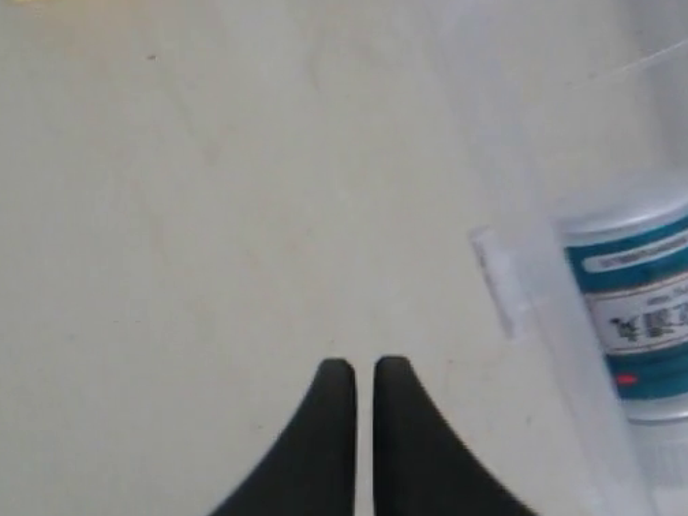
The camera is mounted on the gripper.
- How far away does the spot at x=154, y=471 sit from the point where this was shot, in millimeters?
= 315
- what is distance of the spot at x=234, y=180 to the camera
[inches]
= 12.2
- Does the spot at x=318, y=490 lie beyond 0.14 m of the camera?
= No
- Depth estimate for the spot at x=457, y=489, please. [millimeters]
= 78
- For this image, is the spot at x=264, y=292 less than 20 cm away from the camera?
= No
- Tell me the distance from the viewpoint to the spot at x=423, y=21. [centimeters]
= 31.3
